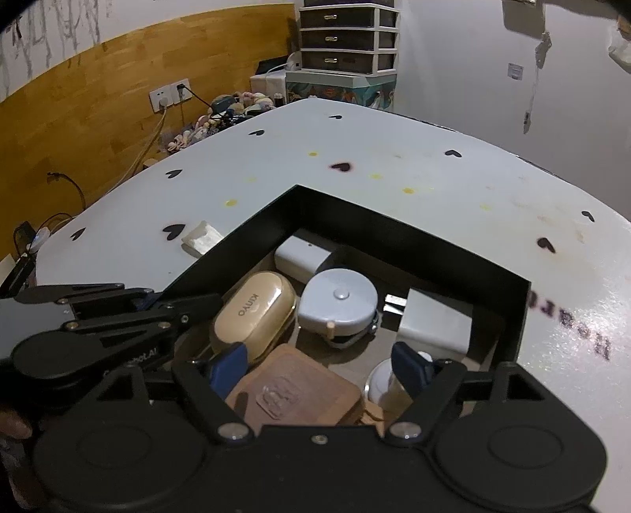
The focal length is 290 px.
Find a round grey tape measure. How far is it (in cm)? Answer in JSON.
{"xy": [338, 304], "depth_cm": 20.3}
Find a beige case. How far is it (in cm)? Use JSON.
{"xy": [254, 312], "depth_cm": 19.1}
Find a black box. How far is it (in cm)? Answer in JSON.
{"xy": [454, 253], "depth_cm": 18.8}
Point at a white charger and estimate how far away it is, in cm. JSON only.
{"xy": [302, 257], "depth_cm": 23.9}
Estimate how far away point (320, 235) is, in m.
0.26
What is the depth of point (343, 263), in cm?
25.5
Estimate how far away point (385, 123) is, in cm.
51.8
